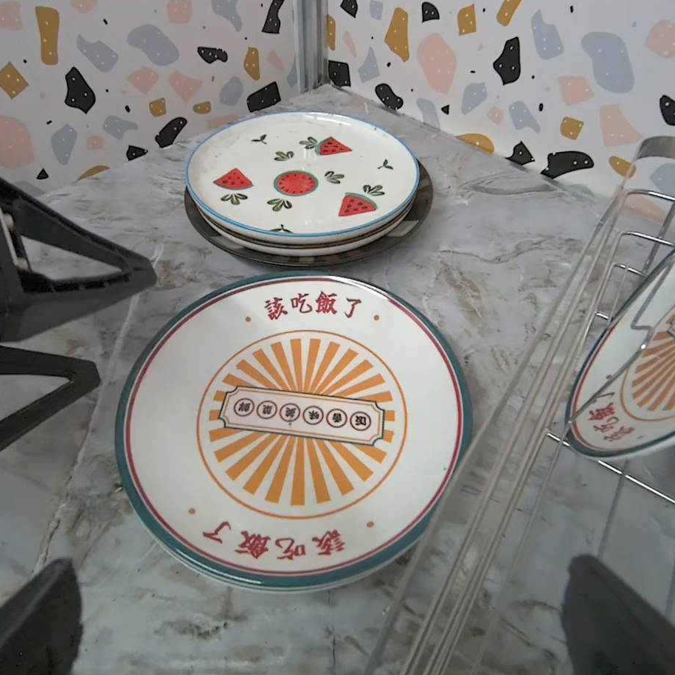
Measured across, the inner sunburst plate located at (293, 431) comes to 18.6 centimetres.
